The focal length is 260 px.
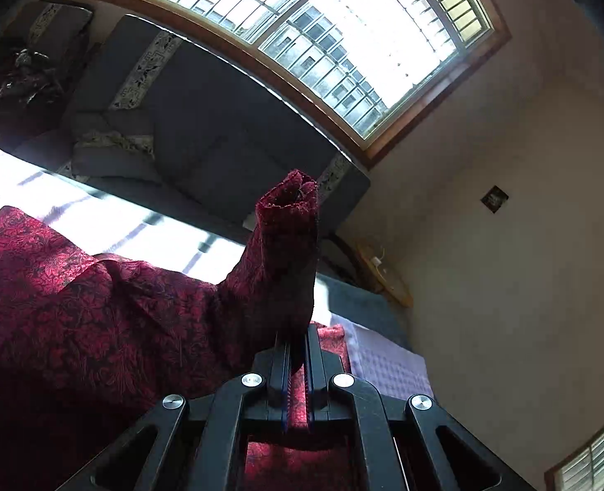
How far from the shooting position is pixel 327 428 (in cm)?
5.9

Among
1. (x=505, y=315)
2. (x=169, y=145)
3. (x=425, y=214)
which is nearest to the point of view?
(x=169, y=145)

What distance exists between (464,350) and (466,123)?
1.550 metres

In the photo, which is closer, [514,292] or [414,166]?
[514,292]

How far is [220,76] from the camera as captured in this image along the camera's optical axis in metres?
0.833

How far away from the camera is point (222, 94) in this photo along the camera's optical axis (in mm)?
874

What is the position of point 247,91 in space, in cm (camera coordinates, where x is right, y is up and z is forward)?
(-22.0, 64.4, 90.6)

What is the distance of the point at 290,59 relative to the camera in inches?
45.25

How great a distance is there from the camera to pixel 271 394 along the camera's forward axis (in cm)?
7.1

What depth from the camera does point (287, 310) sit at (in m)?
0.112

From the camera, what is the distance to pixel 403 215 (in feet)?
5.972

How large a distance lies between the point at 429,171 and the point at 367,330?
4.925 feet

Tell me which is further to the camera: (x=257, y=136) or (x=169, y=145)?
(x=257, y=136)

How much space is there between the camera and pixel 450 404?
1206mm

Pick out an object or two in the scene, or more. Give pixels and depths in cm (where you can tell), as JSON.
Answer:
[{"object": "small round wooden table", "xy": [385, 277], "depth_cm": 138.8}, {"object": "bright window", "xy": [335, 45]}, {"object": "dark grey sofa", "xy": [195, 148], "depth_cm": 93.2}]

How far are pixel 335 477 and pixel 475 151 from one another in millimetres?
2121

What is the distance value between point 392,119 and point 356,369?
5.106 feet

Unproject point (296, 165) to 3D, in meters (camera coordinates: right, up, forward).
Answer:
(-0.026, 0.377, 1.158)
